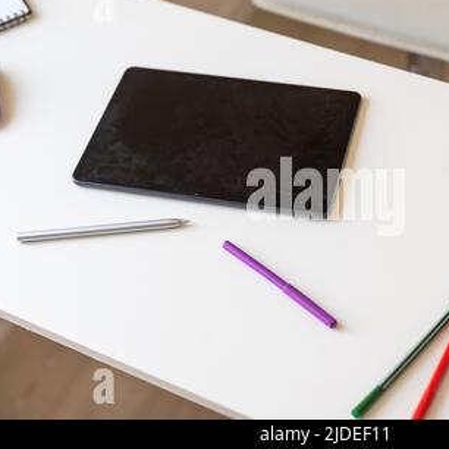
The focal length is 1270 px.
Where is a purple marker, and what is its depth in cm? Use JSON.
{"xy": [282, 285], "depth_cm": 115.6}
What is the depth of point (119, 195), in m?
1.235
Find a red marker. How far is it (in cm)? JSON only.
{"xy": [446, 357], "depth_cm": 110.6}
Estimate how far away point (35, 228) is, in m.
1.219
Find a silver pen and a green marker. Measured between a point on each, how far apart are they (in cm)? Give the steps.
Silver pen: pixel (99, 231), depth ≈ 120.4 cm
Green marker: pixel (410, 357), depth ≈ 110.7 cm
Difference across the image ≈ 30.8 cm
Depth difference = 120.4 − 110.7 = 9.7 cm
Distance = √(difference across the image² + depth difference²) = √(30.8² + 9.7²) = 32.3 cm
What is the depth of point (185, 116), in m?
1.278
